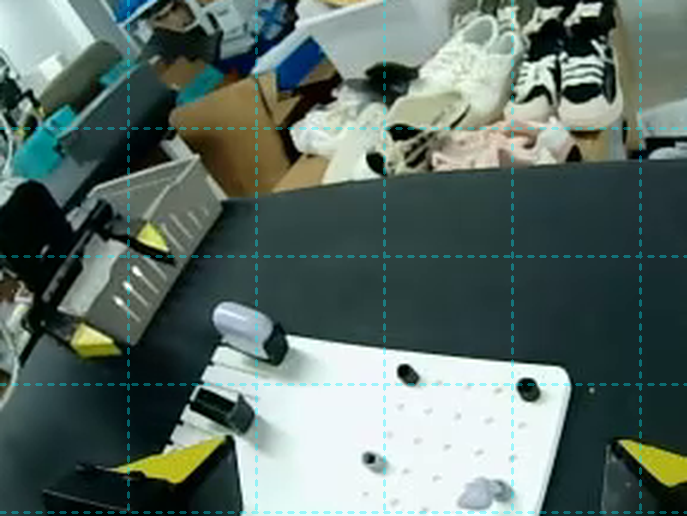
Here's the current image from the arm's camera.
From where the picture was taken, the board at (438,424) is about 28.1cm away.
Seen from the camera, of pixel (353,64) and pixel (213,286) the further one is pixel (353,64).
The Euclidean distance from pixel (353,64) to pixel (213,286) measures 98.7cm.
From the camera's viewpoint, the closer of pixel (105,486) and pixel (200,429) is pixel (105,486).
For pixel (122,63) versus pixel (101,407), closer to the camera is pixel (101,407).
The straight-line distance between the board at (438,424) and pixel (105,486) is 23.7cm.
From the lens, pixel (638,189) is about 32.6cm away.
